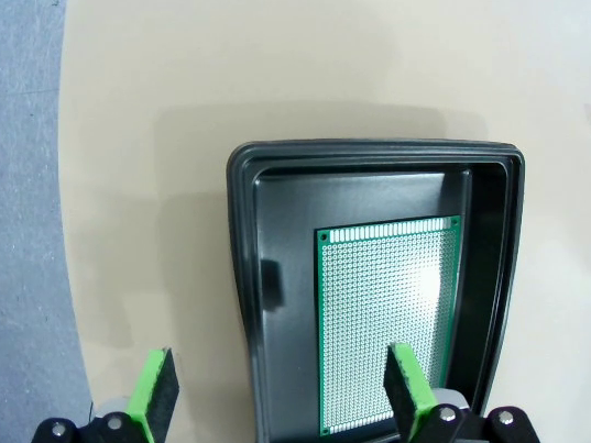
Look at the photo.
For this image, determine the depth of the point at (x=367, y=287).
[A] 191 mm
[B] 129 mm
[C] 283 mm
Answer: A
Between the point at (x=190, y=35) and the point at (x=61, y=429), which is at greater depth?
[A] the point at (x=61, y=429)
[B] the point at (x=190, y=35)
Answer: B
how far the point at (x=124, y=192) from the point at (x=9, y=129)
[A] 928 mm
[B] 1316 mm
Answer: A
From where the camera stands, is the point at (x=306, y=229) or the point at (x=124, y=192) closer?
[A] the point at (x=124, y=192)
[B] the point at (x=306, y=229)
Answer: A
